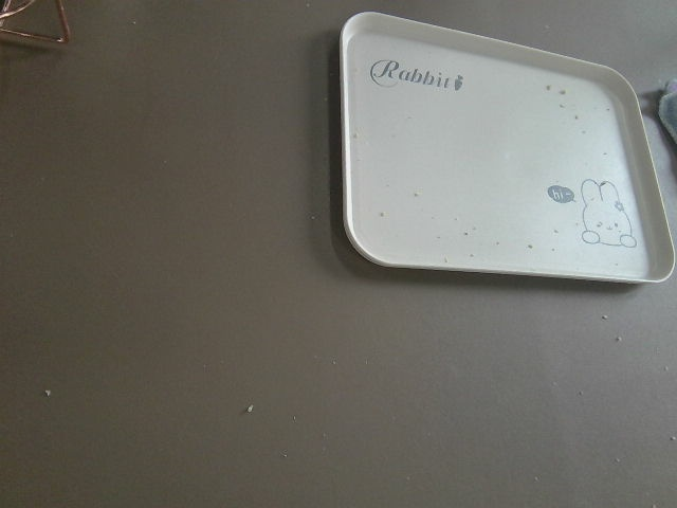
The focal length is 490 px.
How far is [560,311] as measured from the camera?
390mm

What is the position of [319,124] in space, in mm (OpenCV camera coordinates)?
(-15, -101, 375)

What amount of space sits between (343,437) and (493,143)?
0.272m

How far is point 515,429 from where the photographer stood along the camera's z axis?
0.348 m

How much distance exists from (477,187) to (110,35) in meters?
0.296

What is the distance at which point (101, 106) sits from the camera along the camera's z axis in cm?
32.7

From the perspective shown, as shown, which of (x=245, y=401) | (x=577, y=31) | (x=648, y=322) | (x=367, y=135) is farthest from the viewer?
(x=577, y=31)

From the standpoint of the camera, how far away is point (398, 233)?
1.198ft

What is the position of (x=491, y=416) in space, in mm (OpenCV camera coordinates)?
(107, 112, 345)

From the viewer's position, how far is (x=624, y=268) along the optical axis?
42.3 cm

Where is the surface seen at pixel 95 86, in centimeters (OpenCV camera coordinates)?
(-16.3, -11.5, 33.0)

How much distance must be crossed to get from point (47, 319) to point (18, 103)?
5.58 inches

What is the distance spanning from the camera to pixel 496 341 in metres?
0.365

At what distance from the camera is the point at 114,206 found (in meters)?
0.310

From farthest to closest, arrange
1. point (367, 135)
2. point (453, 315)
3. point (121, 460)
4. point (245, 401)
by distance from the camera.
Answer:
1. point (367, 135)
2. point (453, 315)
3. point (245, 401)
4. point (121, 460)

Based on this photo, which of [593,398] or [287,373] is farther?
[593,398]

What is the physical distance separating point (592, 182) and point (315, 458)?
341 millimetres

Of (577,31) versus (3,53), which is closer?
(3,53)

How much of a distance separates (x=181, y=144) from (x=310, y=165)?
0.298ft

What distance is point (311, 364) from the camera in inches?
12.50

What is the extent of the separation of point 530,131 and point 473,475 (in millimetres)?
292

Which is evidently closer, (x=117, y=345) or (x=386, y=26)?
(x=117, y=345)

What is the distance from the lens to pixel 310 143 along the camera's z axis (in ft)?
1.205
